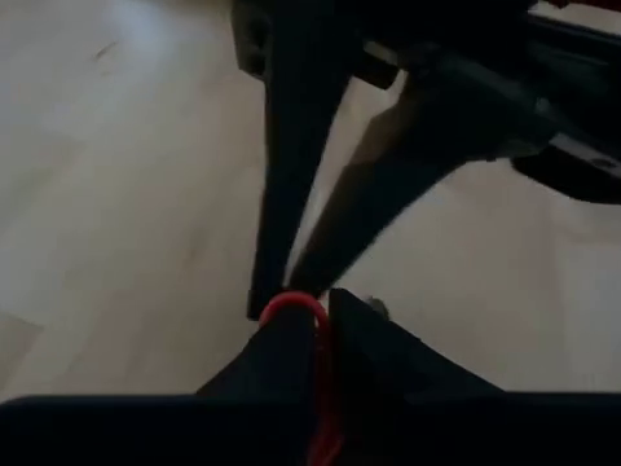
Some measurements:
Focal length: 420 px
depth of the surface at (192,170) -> The surface at (192,170) lies at roughly 22.7 cm from the camera.
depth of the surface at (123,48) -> The surface at (123,48) lies at roughly 28.4 cm from the camera.
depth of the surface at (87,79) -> The surface at (87,79) lies at roughly 25.9 cm from the camera.
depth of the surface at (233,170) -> The surface at (233,170) lies at roughly 23.2 cm from the camera.
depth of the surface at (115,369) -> The surface at (115,369) lies at roughly 15.8 cm from the camera.
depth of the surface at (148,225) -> The surface at (148,225) lies at roughly 20.0 cm from the camera.
